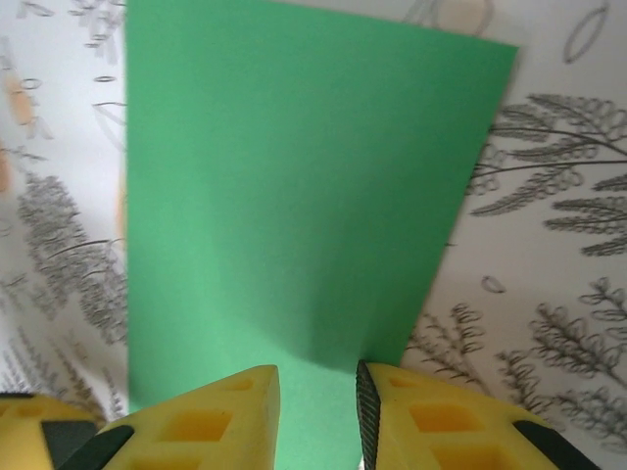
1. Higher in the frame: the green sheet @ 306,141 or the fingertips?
The green sheet @ 306,141
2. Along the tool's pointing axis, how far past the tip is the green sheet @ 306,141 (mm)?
16
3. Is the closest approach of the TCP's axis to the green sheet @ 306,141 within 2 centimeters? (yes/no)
No
